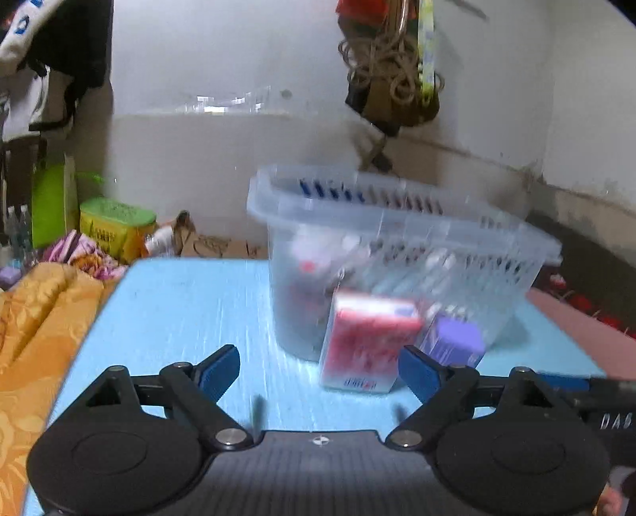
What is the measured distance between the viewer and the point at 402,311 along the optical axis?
0.179 metres

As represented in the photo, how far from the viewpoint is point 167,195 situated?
2.950 ft

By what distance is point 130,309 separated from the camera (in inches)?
9.67

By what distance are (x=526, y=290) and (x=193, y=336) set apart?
306 mm

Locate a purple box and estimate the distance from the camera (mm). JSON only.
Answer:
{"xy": [457, 337], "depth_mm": 193}

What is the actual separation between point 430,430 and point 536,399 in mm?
46

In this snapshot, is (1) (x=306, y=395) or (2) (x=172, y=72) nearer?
(1) (x=306, y=395)

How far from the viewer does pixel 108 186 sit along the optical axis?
0.832m

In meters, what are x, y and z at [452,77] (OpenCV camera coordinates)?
(0.504, -0.761, 0.827)

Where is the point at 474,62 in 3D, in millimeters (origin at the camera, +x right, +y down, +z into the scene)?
(609, -853, 794)

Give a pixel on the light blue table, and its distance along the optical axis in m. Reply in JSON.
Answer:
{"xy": [179, 310], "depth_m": 0.263}

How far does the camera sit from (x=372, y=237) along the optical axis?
15.7 cm

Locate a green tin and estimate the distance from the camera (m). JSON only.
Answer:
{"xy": [115, 226], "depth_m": 0.759}

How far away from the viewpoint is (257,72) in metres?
0.762

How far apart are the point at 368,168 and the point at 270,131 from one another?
1.160 feet

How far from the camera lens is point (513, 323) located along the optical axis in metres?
0.334

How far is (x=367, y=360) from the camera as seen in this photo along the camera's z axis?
18.0 centimetres

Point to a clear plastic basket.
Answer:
[469, 233]

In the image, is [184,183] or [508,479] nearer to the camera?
[508,479]

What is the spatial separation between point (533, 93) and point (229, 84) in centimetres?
126.3

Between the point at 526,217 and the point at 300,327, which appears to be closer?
the point at 300,327
